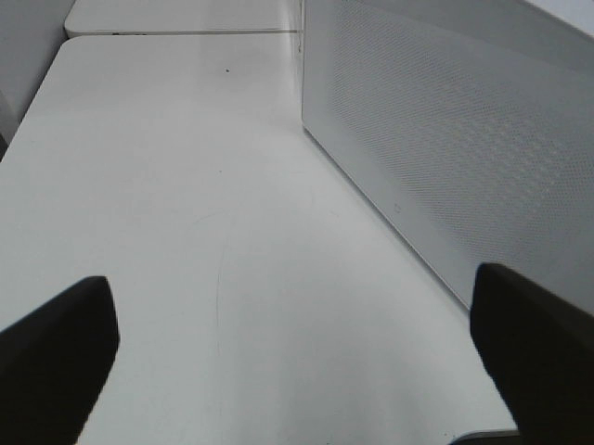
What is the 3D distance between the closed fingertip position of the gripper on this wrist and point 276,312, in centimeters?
27.5

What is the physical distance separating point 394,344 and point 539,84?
220 mm

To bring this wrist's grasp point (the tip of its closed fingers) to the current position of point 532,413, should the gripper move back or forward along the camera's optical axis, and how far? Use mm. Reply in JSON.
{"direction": "back", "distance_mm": 23}

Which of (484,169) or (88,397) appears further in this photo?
(484,169)

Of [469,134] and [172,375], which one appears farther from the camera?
[172,375]

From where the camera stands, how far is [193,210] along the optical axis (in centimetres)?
46.3

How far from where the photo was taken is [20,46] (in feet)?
1.91

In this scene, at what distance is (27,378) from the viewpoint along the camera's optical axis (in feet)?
0.28

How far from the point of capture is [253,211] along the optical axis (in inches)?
18.20

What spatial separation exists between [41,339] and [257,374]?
286 millimetres

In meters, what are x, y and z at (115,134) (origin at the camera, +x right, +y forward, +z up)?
(-0.211, 0.541, 0.079)

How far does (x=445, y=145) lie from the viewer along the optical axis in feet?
1.11

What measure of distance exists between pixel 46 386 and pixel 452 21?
0.958 feet

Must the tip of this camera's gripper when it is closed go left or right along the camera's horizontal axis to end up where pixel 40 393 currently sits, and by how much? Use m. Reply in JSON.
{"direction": "left", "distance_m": 0.049}

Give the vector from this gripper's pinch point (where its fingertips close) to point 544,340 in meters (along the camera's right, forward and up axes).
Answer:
(0.050, -0.029, 0.004)

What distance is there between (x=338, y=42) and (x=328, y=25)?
0.02 metres

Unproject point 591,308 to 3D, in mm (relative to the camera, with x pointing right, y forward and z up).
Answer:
(178, 278, -64)

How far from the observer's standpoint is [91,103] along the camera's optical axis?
58.2cm

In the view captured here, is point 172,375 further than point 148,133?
No

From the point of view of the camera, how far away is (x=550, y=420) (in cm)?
9.1

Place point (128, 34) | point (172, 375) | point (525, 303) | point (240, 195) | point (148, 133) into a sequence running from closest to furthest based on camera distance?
point (525, 303), point (172, 375), point (240, 195), point (148, 133), point (128, 34)

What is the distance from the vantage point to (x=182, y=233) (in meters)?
0.44

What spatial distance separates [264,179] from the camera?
1.617 ft

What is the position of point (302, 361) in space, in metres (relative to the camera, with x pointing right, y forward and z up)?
(0.005, 0.360, -0.125)

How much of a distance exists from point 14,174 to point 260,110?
0.924 ft

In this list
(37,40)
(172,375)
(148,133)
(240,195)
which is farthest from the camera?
(37,40)

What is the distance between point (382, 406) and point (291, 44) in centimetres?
51.5
